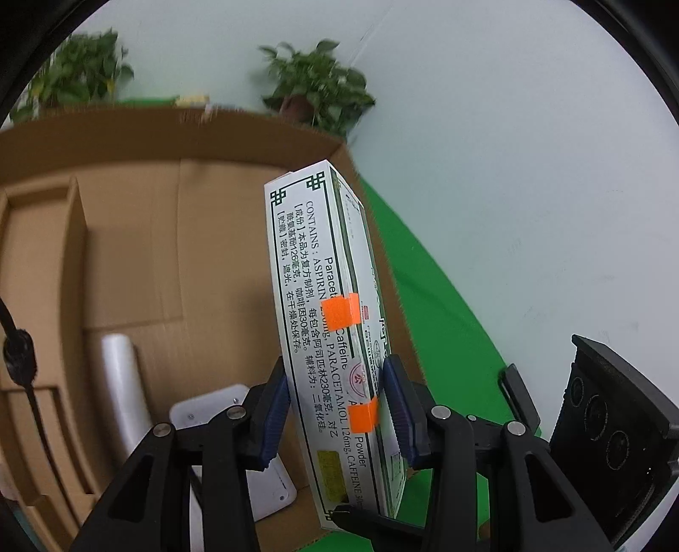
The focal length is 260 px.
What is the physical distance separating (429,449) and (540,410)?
2.280 feet

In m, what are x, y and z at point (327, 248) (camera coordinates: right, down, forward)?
(-0.005, -0.017, 0.105)

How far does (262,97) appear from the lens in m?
0.975

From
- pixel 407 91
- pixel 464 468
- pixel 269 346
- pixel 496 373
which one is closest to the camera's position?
pixel 464 468

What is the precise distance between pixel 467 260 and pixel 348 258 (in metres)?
0.645

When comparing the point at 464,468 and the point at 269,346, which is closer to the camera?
the point at 464,468

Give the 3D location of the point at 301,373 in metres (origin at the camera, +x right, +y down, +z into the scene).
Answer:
(-0.016, 0.034, 0.105)

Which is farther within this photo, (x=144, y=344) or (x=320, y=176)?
(x=144, y=344)

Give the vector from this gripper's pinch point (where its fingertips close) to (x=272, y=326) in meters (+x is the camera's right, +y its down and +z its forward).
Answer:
(-0.071, 0.002, 0.137)

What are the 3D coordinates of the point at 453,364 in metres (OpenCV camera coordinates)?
(0.225, 0.143, 0.468)

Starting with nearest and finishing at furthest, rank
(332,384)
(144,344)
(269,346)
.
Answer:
1. (332,384)
2. (144,344)
3. (269,346)

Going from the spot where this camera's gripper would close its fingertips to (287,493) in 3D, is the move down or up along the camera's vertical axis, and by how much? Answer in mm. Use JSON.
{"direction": "down", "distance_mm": 138}

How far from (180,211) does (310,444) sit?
272 mm

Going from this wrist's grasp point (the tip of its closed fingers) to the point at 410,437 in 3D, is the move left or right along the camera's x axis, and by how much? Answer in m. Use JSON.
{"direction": "right", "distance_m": 0.023}

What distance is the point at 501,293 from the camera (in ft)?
1.887

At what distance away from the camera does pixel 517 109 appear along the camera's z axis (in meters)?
0.438

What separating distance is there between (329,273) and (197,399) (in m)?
0.163

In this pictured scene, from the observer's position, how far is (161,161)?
0.238 metres

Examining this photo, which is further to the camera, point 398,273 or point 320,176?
point 398,273

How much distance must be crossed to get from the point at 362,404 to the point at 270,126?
12.40 inches

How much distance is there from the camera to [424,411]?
8.0cm

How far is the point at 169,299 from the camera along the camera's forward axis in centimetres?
21.4

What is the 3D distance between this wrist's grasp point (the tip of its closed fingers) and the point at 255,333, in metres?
0.151

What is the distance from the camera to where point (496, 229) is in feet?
1.869

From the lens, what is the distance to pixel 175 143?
0.226m

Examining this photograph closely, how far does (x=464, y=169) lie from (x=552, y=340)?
506mm

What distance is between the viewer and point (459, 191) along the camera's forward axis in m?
0.636
